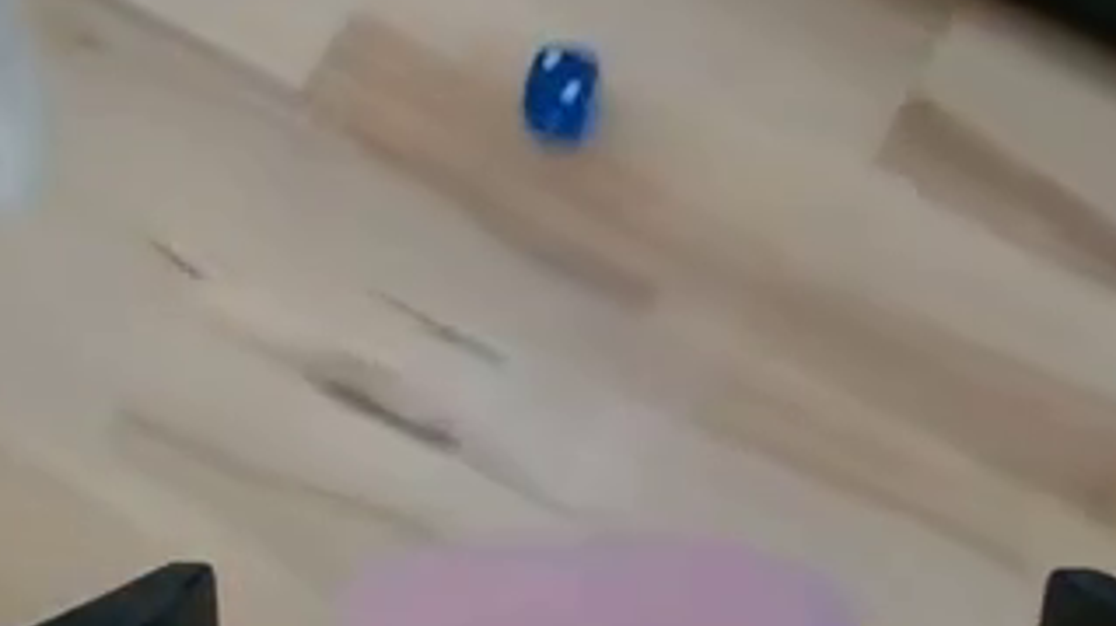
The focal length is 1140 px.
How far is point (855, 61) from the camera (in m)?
0.249
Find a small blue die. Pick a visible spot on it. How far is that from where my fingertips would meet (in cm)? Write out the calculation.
Where the fingertips would meet: pixel (635, 610), depth ≈ 10.9 cm
Small blue die: pixel (568, 68), depth ≈ 23.5 cm
Ahead = object depth - fingertip depth = 23.5 - 10.9 = 12.6 cm
Right of the fingertips ≈ -0.2 cm
Down from the fingertips ≈ -9.1 cm
Straight-line distance = sqrt(ahead^2 + right^2 + down^2) = sqrt(12.6^2 + (-0.2)^2 + (-9.1)^2) = 15.5 cm
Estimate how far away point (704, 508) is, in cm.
22.9
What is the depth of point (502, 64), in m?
0.250
